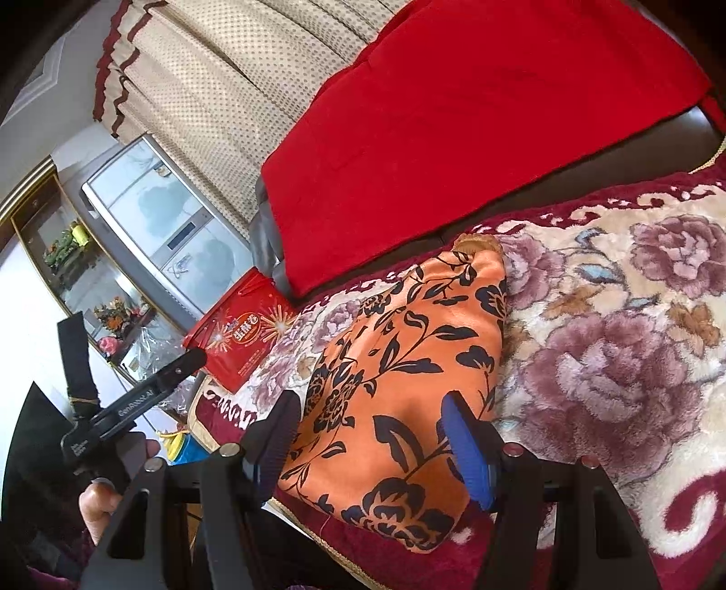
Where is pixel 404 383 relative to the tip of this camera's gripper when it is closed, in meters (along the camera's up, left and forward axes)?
(-0.009, -0.025, 0.062)

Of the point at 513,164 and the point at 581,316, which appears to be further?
the point at 513,164

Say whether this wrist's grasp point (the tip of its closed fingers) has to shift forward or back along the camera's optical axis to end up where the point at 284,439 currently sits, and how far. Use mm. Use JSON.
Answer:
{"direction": "back", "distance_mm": 32}

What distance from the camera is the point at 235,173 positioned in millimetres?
1125

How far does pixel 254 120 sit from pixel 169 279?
33.69 inches

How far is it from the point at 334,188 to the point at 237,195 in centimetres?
87.3

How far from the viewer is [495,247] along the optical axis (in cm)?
25.9

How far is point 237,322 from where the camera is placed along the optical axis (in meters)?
0.692

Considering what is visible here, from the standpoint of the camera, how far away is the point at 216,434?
61.5 cm

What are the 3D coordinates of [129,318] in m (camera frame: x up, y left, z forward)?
(-0.004, 1.375, 1.179)

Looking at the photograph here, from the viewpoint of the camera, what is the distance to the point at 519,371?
195mm

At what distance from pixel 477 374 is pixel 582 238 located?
21.6cm

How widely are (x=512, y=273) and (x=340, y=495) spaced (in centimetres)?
27.1

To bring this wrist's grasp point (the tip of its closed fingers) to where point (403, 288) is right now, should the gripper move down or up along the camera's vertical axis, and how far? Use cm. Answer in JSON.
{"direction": "up", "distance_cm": 6.7}

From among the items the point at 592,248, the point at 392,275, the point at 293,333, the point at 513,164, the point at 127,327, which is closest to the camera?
the point at 592,248

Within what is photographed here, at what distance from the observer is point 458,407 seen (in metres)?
0.106

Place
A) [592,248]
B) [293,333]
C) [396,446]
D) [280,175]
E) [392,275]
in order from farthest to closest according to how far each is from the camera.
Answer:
[280,175]
[293,333]
[392,275]
[592,248]
[396,446]

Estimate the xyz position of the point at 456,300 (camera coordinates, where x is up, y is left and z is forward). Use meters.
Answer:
(0.015, -0.076, 0.229)

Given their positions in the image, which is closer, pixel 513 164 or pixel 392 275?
pixel 513 164

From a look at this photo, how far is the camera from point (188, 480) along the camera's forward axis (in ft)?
0.207

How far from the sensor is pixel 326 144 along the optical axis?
2.123 feet

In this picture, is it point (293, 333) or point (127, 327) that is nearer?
point (293, 333)

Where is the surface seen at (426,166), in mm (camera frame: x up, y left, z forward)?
(298, -116, 483)

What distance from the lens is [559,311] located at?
202 millimetres

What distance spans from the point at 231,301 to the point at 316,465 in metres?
0.613

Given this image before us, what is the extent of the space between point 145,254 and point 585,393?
5.210 ft

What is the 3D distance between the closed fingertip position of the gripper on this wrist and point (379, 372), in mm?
93
